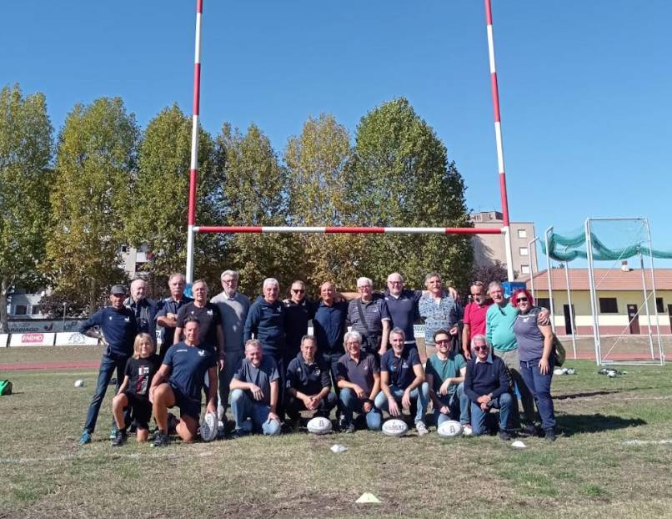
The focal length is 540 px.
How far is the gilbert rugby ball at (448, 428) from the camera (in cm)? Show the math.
Edges: (437, 428), (462, 428)
True span ≈ 24.2 cm
Span in pixels = 462 - 437 = 25 px
Distance = focal length · true span / span in pixels = 540 · 24.2 / 25 = 522.7 cm
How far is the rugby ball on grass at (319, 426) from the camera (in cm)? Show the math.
Edges: (306, 426), (332, 426)
True span ≈ 25.9 cm
Span in pixels = 332 - 306 = 26 px
Distance = focal length · true span / span in pixels = 540 · 25.9 / 26 = 537.9 cm
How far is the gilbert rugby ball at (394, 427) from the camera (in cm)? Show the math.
Edges: (381, 427), (408, 427)
True span ≈ 25.6 cm
Span in pixels = 408 - 381 = 27 px
Distance = focal length · true span / span in pixels = 540 · 25.6 / 27 = 512.0 cm
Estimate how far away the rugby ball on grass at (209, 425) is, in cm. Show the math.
Edges: (209, 412), (208, 441)
True span ≈ 27.7 cm
Span in pixels = √((209 - 208)² + (441 - 412)²) = 29 px
Distance = focal length · true span / span in pixels = 540 · 27.7 / 29 = 515.8 cm
